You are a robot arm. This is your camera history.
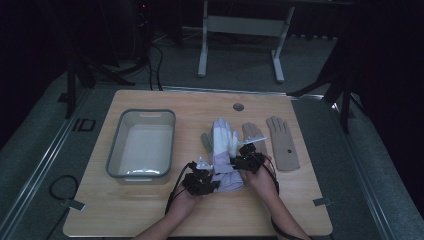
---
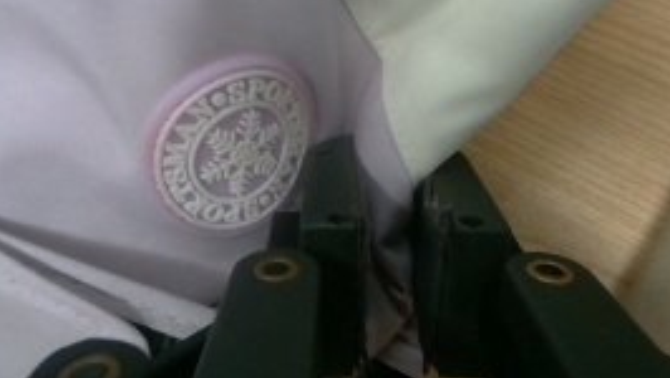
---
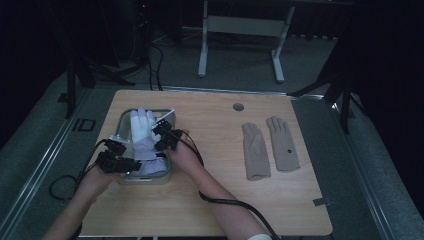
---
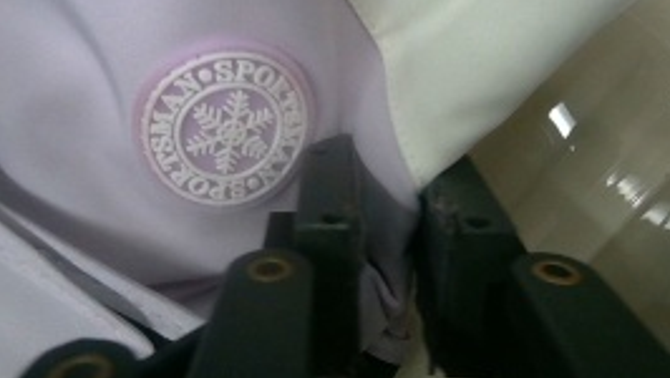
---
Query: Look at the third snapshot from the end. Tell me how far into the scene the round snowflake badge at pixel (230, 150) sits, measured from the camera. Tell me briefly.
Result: Somewhere near 8.1 centimetres.
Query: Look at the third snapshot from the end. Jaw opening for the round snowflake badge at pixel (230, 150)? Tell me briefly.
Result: Probably around 2.3 centimetres.
